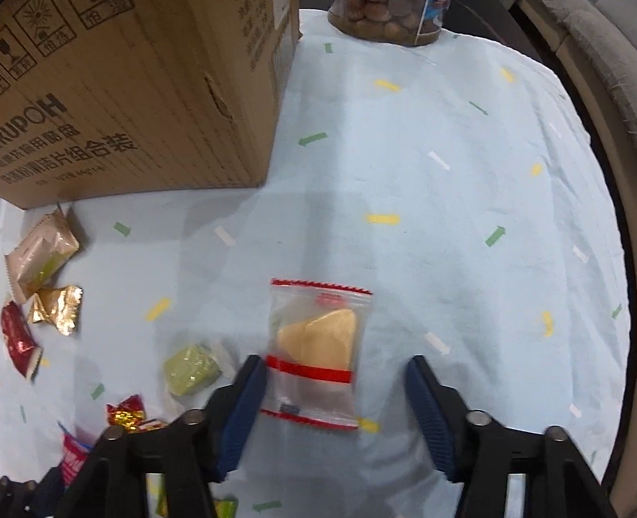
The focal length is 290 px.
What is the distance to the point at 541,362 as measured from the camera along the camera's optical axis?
11.3 centimetres

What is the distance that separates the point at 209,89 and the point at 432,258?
0.380ft

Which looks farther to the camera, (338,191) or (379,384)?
(338,191)

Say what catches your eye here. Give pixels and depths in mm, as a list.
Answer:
- yellow wedge (317, 349): 115 mm

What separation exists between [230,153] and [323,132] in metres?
0.063

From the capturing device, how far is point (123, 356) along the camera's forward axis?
0.122m

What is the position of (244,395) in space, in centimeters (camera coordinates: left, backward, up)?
(2.5, -8.7, -4.5)

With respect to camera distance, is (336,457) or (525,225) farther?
(525,225)

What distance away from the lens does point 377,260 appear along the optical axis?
0.131 m

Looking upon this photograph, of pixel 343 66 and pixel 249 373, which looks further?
pixel 343 66

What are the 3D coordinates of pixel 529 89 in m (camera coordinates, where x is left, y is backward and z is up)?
(-0.168, -0.160, 0.144)

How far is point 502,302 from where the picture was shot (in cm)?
12.3

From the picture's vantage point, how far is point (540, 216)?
0.440 ft

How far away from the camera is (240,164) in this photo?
11.8 cm

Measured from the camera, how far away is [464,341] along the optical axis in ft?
0.390

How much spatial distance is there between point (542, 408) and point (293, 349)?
0.449 feet

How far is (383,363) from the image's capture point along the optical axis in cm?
11.8

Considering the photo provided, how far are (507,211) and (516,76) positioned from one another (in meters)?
0.143
